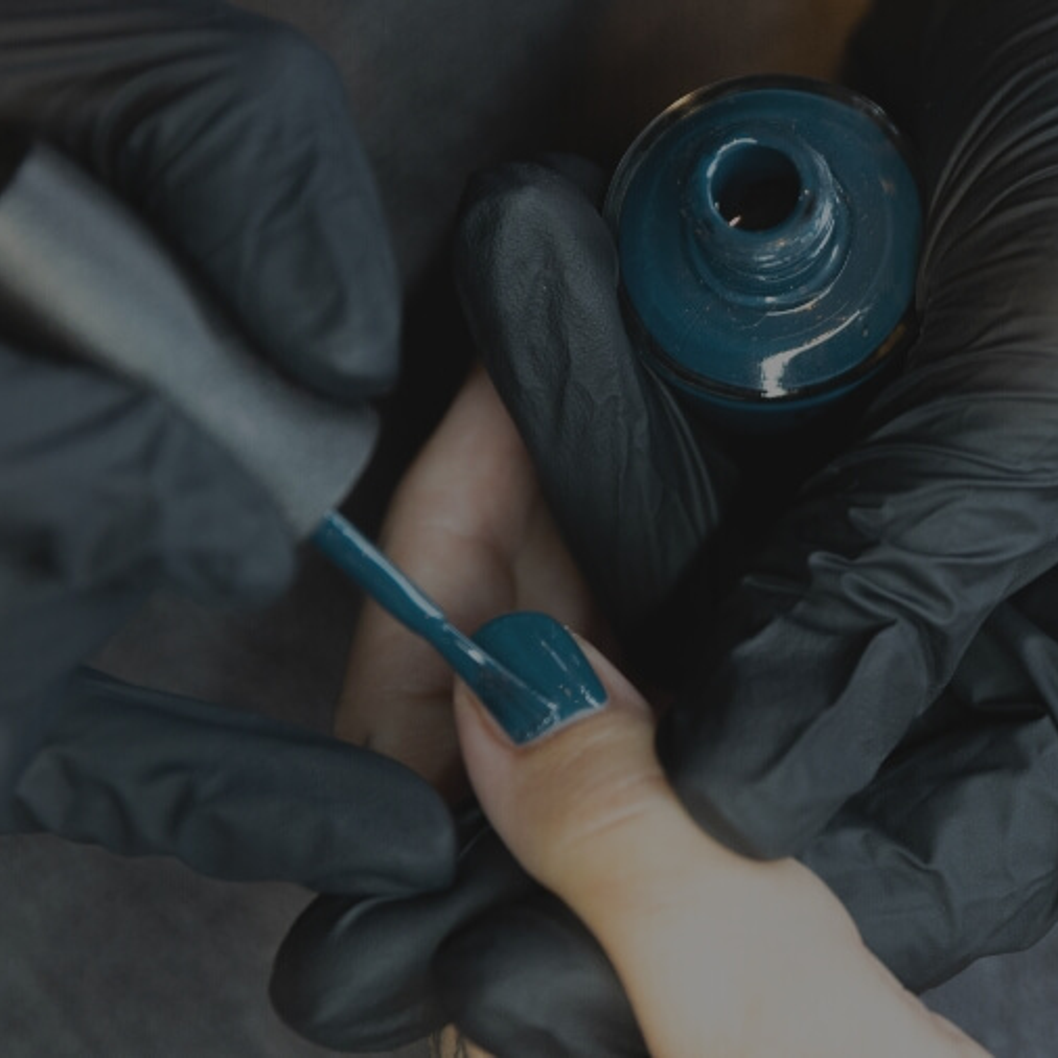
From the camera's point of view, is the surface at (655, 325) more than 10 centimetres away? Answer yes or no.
Yes.
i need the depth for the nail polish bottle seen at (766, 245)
20.5 centimetres.
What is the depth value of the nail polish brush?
18.0 centimetres.
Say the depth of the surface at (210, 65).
19.6 centimetres.
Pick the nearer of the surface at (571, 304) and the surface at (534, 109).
The surface at (571, 304).
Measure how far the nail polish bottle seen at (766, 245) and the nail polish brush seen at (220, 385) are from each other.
5.2 centimetres.
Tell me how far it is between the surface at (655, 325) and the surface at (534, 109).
5.5 centimetres.
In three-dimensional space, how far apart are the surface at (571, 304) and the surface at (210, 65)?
4.1 centimetres.
